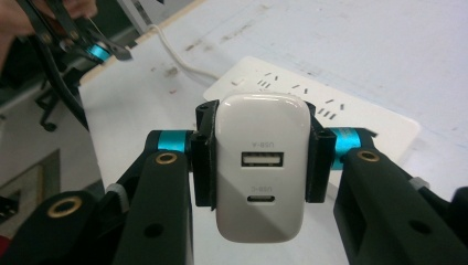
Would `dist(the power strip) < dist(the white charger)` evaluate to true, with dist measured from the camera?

no

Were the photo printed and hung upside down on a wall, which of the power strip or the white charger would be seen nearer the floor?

the power strip

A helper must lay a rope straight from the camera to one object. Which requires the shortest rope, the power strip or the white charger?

the white charger

